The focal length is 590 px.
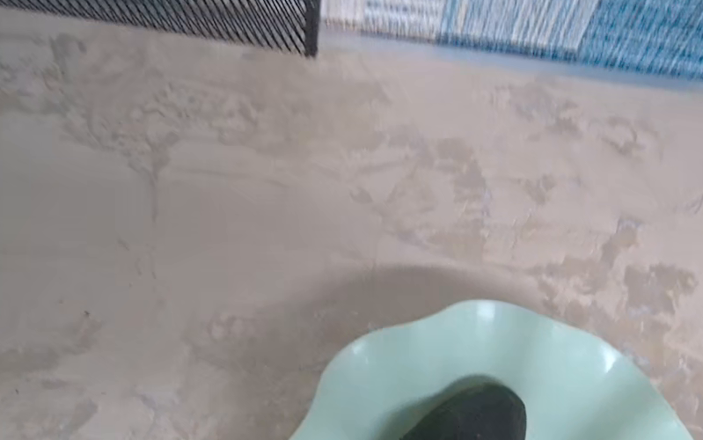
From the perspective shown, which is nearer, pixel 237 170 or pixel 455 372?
pixel 455 372

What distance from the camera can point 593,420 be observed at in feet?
1.00

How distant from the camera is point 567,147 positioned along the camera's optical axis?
1.509 feet

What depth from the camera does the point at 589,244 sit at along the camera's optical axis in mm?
412

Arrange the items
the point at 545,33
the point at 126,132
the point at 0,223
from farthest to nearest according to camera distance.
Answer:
the point at 545,33 > the point at 126,132 > the point at 0,223

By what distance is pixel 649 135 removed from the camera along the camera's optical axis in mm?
477

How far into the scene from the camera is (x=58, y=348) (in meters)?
0.35

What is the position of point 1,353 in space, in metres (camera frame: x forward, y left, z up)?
(0.344, 0.180, -0.068)

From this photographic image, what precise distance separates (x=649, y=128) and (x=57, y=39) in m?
0.46

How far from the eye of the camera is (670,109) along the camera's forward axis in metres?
0.49

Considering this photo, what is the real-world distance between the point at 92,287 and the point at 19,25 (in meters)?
0.21

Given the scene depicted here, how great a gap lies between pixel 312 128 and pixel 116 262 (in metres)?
0.16

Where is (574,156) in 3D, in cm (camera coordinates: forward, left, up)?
(45.6, -17.9, 4.8)

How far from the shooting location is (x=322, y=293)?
0.38m

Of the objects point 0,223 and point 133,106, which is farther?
point 133,106

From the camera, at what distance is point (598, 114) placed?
1.581ft

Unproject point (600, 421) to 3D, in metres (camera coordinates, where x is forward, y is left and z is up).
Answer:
(0.301, -0.138, -0.104)

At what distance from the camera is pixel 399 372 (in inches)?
11.91

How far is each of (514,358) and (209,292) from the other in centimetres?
18.4

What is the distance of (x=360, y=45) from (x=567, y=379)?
0.30 metres

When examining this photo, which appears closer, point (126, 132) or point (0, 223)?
point (0, 223)

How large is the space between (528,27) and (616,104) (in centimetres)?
10.0

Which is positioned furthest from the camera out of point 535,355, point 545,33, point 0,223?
point 545,33
